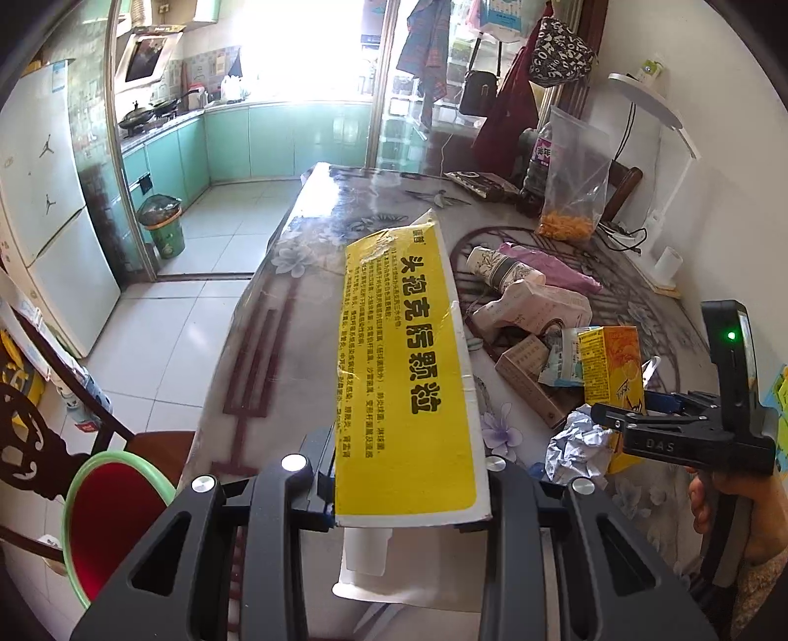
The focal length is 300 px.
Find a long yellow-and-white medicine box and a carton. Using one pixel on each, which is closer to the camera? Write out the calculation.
Long yellow-and-white medicine box: pixel (409, 355), depth ≈ 8.6 cm
Carton: pixel (611, 365), depth ≈ 20.7 cm
Compare the depths: 8.6 < 20.7
Closer to the camera: long yellow-and-white medicine box
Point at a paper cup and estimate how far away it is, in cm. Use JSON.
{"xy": [498, 267], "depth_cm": 33.9}
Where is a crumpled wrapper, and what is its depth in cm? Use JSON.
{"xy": [576, 444], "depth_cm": 19.3}
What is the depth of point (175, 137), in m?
1.399
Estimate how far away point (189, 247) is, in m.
1.543
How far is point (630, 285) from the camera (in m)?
0.475
